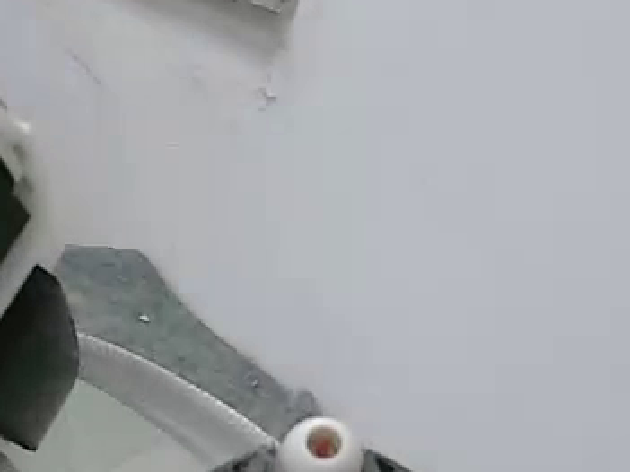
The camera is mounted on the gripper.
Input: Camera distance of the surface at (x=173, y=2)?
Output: 25.6 in.
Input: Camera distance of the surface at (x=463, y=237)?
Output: 19.3 in.
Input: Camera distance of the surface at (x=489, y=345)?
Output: 19.3 in.
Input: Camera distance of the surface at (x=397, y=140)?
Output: 20.5 in.
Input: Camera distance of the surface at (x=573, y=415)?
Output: 18.0 in.
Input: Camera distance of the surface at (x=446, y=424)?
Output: 20.7 in.
